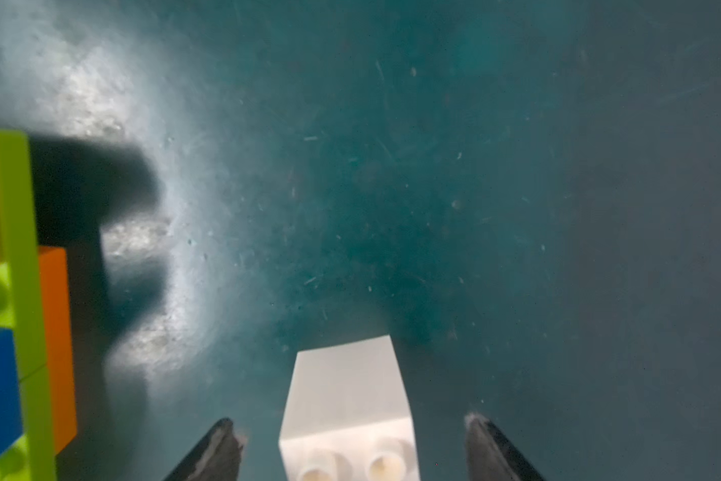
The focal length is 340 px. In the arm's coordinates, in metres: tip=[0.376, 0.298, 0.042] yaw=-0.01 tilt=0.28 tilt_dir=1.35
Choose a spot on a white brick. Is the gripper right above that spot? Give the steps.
White brick: pixel (349, 443)
Spot straight below the gripper: (356, 445)
Gap right in the picture ≈ -0.003 m
Gap up in the picture ≈ 0.010 m
Picture right, in the arm's axes = (cos(yaw), sin(yaw)) = (cos(-0.01), sin(-0.01)) = (1.000, -0.010)
Picture up, in the arm's axes = (-sin(yaw), cos(yaw)) = (0.010, 1.000)
Move = gap right × picture right + gap up × picture up = -0.003 × (1.000, -0.010) + 0.010 × (0.010, 1.000) = (-0.003, 0.010) m
Target = tip + move = (0.376, 0.298) + (-0.003, 0.010) = (0.373, 0.308) m
Length of the move = √((-0.003)² + 0.010²) = 0.010 m
Lined up (within 0.02 m)? 0.010 < 0.02, so yes
